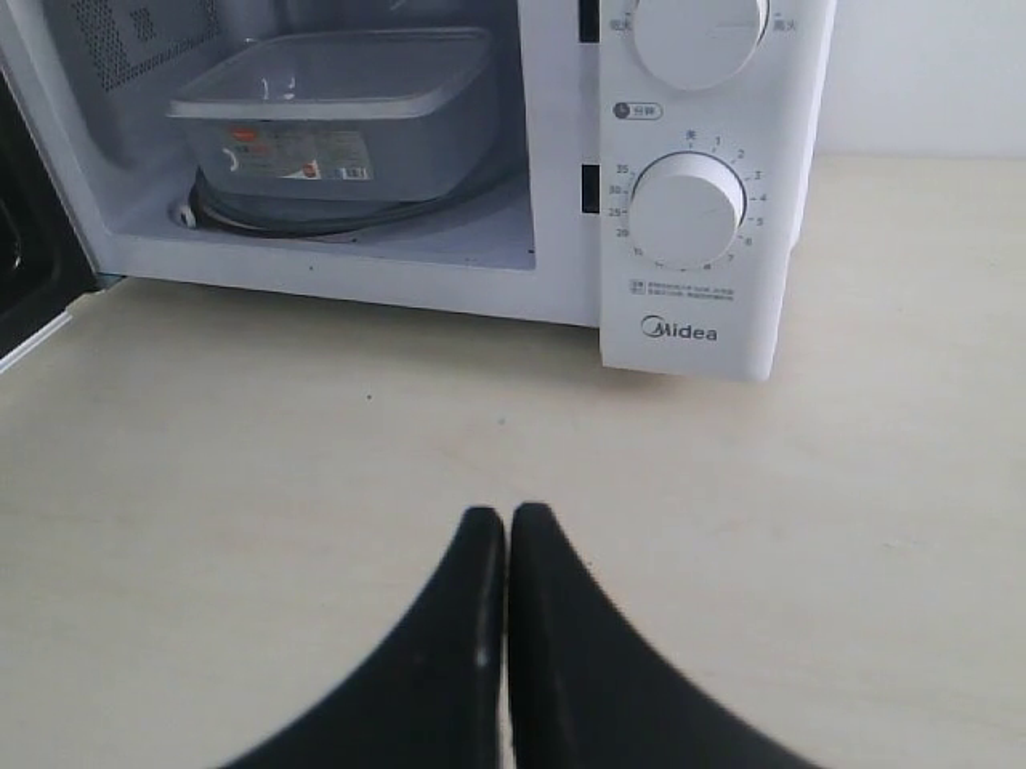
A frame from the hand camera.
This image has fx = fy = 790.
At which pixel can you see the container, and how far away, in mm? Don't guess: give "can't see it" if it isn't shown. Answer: (337, 112), 430 millimeters
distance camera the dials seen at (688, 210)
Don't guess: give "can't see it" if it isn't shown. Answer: 311 millimeters
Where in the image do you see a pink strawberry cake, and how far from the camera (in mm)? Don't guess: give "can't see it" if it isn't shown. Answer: can't see it
